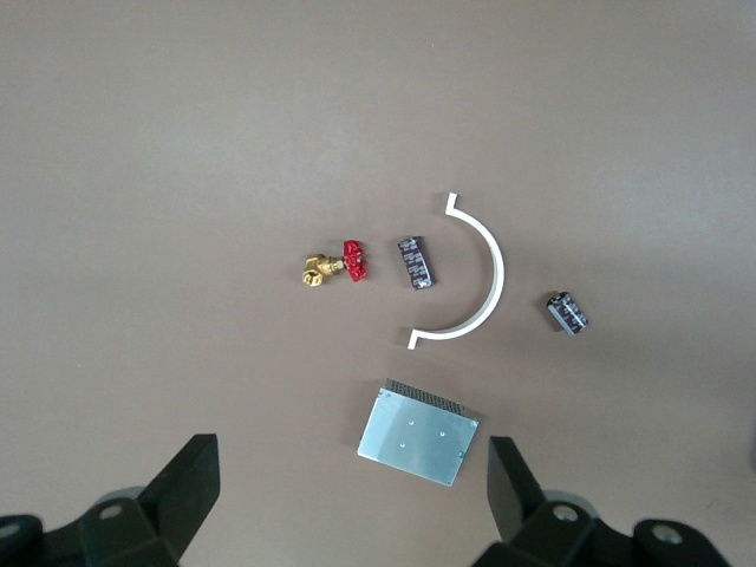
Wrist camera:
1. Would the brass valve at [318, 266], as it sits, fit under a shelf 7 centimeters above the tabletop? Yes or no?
Yes.
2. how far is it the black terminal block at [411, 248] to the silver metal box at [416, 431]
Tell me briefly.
Roughly 23.1 centimeters.
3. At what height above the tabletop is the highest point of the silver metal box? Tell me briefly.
Its top is 3.7 centimeters up.
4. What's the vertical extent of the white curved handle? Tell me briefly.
It stands 2.1 centimeters high.
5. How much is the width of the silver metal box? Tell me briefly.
I'd say 13.0 centimeters.
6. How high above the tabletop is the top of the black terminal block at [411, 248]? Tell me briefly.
Its top is 3.0 centimeters up.
